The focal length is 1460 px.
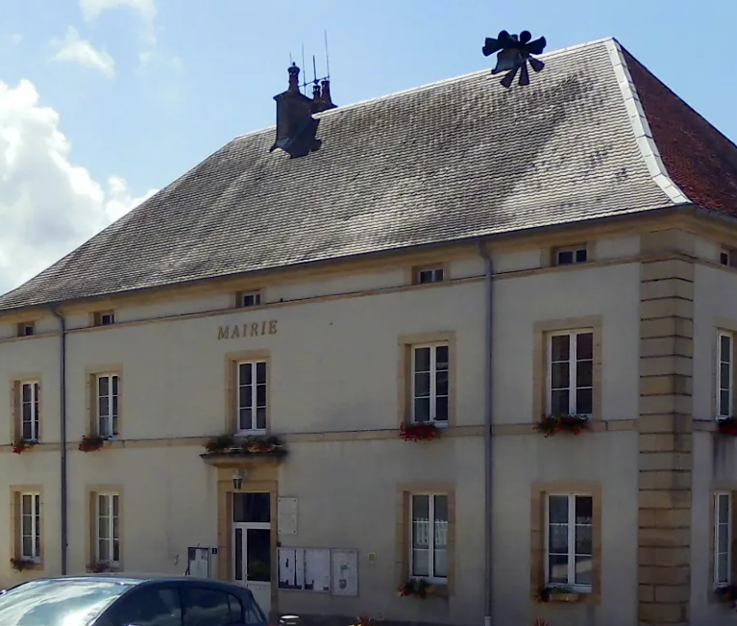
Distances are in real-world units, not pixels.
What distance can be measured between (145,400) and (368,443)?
264 inches

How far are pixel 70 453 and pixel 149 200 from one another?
6.65 m

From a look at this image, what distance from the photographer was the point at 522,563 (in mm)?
23895

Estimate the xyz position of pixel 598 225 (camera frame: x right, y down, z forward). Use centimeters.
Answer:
(358, -137, 2289)

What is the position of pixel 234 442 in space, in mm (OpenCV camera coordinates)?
(-2634, 2556, 28862)

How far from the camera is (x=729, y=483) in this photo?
77.4 ft

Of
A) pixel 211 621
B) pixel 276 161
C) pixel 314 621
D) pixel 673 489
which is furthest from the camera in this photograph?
pixel 276 161

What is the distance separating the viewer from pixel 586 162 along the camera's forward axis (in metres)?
24.9

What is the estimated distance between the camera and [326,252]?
27.3 metres

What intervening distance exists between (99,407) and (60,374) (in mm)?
1372

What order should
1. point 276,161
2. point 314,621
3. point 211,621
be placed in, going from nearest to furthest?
point 211,621, point 314,621, point 276,161

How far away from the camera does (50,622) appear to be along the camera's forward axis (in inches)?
451

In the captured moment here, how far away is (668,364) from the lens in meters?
22.3

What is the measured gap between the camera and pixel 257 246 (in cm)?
2943

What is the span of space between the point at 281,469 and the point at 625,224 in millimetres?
8904

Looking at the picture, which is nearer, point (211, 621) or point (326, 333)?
point (211, 621)

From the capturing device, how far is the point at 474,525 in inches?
971

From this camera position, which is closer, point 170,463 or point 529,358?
point 529,358

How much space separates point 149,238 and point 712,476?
600 inches

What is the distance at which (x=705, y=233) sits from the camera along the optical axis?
2304cm

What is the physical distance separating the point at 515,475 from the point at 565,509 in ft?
3.31

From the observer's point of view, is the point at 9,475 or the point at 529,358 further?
the point at 9,475

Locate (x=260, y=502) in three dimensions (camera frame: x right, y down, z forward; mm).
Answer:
(-2110, 3709, 28699)
